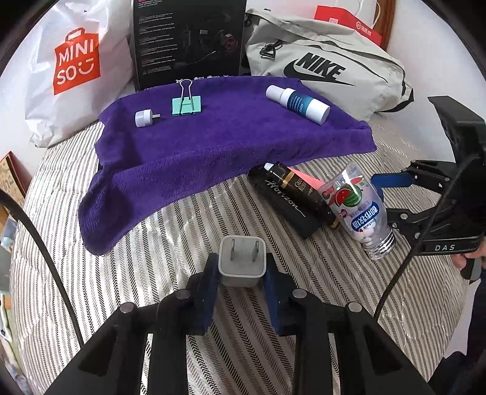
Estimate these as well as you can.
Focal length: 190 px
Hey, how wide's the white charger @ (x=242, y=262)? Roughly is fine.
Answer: Looks like 3 centimetres.
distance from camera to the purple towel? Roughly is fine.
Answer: 13 centimetres.
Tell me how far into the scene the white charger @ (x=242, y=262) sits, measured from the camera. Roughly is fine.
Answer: I'd estimate 10 centimetres.
